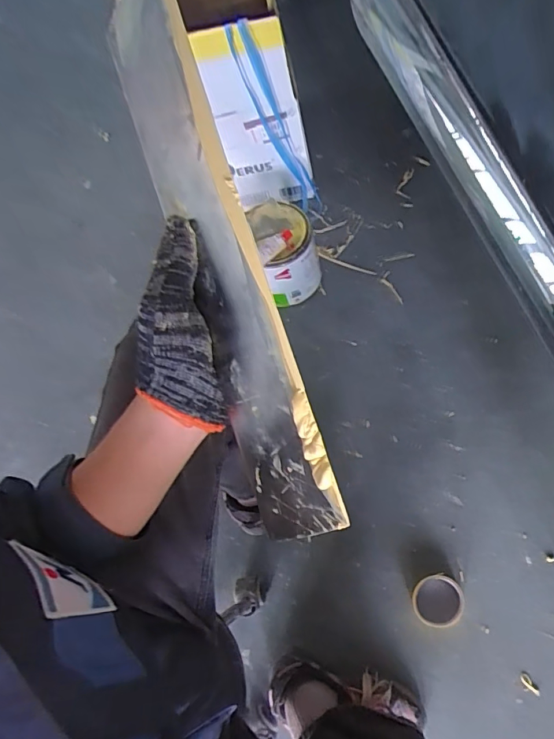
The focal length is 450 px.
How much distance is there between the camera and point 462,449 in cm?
81.0

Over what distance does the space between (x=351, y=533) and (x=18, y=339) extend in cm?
91.3

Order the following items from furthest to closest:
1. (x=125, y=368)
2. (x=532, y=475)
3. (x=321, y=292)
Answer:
1. (x=321, y=292)
2. (x=532, y=475)
3. (x=125, y=368)

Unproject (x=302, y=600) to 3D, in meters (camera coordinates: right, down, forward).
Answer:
(0.048, 0.420, 0.763)

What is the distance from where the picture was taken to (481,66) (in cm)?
45.0

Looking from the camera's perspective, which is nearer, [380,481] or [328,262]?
[380,481]

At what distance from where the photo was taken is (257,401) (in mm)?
301

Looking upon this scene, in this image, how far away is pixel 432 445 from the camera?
826mm

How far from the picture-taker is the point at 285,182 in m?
1.146

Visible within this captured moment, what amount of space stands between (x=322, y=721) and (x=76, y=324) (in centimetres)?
102.3

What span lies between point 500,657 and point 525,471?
0.334 meters

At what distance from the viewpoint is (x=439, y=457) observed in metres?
0.813

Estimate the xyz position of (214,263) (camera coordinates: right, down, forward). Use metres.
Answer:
(-0.037, -0.067, 0.335)

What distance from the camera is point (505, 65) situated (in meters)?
0.420

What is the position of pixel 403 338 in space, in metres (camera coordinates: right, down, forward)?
(0.275, -0.060, 0.945)

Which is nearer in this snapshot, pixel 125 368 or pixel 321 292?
pixel 125 368

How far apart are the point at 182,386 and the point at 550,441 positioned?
75.3 centimetres

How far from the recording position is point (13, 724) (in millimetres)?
197

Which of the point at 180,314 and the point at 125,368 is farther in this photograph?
the point at 125,368

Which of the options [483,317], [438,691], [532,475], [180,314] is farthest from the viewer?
[483,317]

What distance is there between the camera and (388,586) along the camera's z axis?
2.383 feet

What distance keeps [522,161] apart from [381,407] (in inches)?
21.31

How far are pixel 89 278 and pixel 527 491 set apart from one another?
1.131 m
